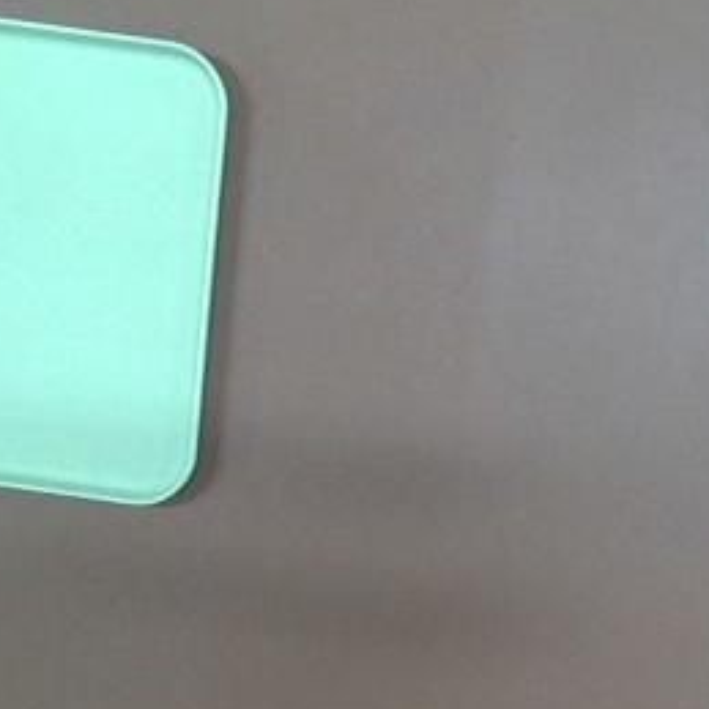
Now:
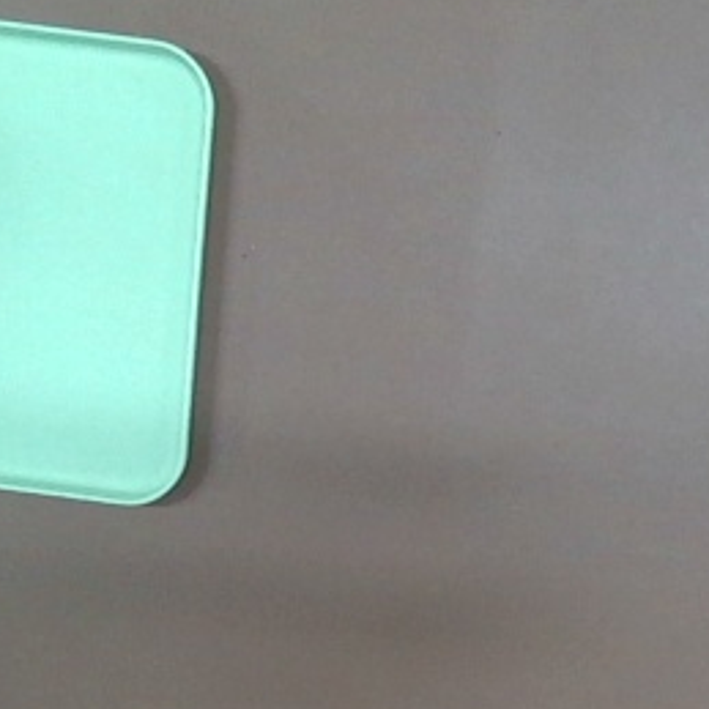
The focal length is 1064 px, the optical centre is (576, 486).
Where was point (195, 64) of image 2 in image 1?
[209, 64]
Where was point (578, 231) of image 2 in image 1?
[590, 235]
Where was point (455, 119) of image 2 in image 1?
[469, 123]
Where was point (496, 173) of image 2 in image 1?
[509, 178]
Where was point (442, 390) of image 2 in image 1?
[452, 392]
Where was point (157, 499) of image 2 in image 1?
[166, 499]
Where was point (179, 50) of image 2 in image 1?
[193, 51]
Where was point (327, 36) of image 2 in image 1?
[342, 40]
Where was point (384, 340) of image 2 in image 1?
[395, 342]
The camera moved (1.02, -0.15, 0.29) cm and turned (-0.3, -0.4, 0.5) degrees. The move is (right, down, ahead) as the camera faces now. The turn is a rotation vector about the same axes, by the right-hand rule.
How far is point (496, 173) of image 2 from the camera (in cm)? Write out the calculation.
Match in image 1: (509, 178)
Lens distortion: small
With the camera's turn undone = (509, 178) rotated by (0.3, 0.4, -0.5) degrees = (514, 173)
Parallax in x = 514 - 496 = 18 px
Pixels from centre = 514 - 576 = -62 px
Depth = (focal length * move right - pixels from centre * move ahead) / parallax = (1064 * 1.02 - (-62) * 0.29) / 18 = (1085.28 - (-17.98)) / 18 = 1103.26 / 18 = 61.3 cm
